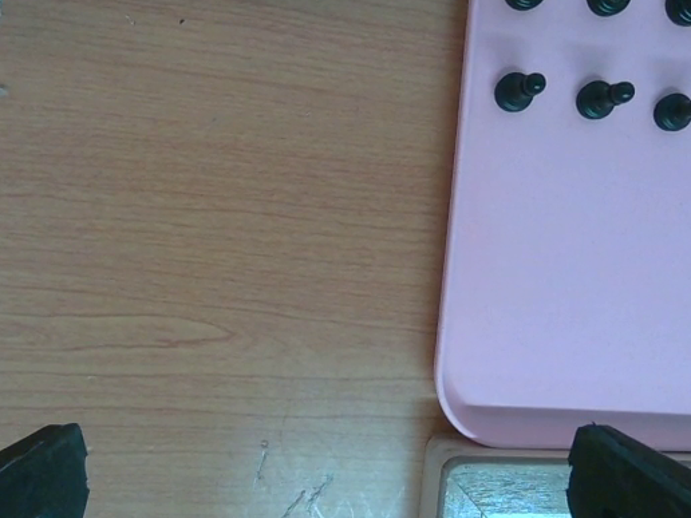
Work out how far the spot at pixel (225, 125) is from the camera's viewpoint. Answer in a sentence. The spot at pixel (225, 125) sits about 20.9 centimeters away.
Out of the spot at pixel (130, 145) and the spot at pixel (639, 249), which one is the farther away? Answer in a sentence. The spot at pixel (639, 249), it's more distant.
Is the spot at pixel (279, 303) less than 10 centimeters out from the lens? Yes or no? No.
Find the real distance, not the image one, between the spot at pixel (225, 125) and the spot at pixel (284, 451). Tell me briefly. Just about 14.1 centimeters.
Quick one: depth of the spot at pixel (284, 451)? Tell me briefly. Depth: 22.6 centimeters.
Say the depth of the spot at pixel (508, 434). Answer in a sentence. I'd say 22.8 centimeters.
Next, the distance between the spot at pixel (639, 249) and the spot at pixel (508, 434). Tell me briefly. Just about 10.1 centimeters.
